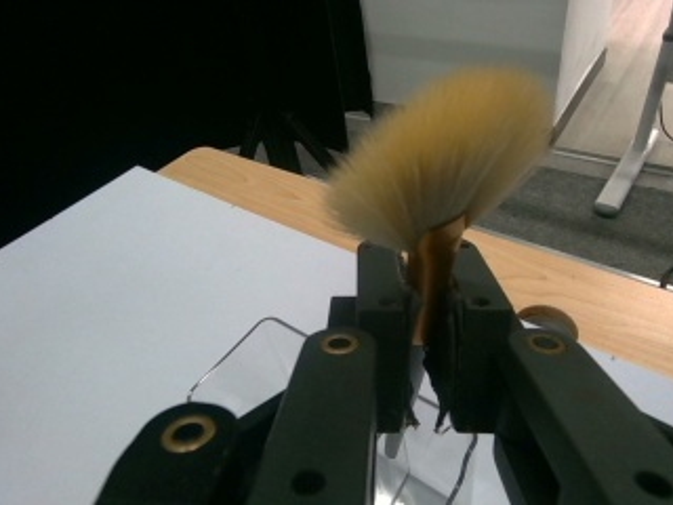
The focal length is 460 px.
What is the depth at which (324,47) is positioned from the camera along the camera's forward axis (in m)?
1.355

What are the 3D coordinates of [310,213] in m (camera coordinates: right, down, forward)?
(-0.029, -0.044, 0.520)

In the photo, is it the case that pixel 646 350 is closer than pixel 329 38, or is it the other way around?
pixel 646 350

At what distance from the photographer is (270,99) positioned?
4.978 feet

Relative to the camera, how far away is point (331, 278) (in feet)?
1.344

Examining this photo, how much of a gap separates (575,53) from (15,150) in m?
1.651

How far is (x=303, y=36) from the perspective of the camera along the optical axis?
4.433 ft

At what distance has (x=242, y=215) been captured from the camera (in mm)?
505

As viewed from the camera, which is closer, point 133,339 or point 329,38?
point 133,339

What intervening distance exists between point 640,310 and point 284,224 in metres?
0.352

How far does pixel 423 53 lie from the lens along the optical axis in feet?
5.457

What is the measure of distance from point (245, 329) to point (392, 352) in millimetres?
320

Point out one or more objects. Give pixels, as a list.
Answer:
- brush [440,158]

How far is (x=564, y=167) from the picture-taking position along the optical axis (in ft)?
4.837

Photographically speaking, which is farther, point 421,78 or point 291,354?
point 421,78

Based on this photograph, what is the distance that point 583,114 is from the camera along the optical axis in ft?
5.510

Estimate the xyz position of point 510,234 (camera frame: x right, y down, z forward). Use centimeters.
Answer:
(50.2, -5.2, 128.7)

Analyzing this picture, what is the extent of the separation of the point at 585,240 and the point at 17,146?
1.361 metres
